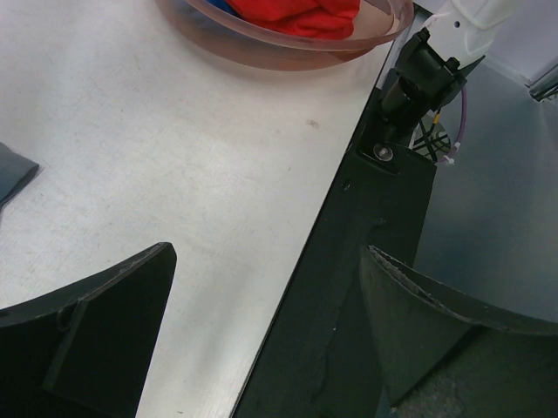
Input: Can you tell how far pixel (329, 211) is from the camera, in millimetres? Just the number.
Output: 427
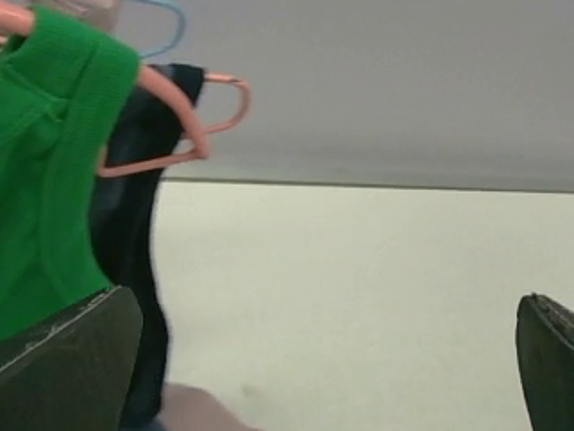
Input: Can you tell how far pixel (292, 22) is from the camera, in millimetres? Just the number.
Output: 716
